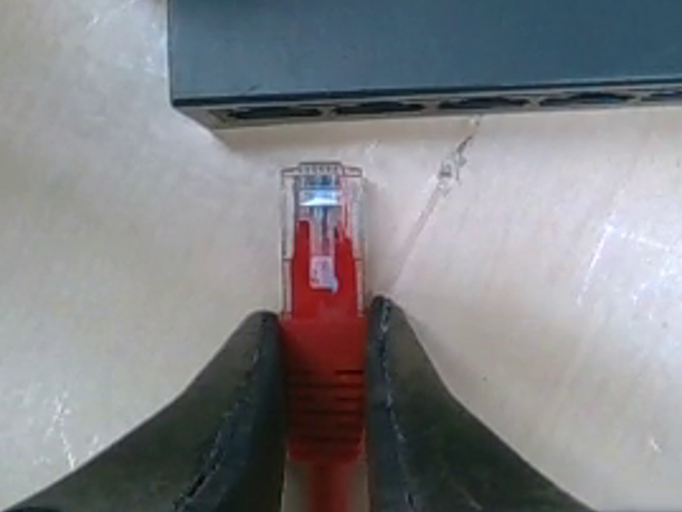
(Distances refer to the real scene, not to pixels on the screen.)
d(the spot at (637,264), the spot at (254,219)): 2.3 inches.
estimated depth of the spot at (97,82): 6.1 inches.
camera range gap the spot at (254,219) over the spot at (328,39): 1.0 inches.
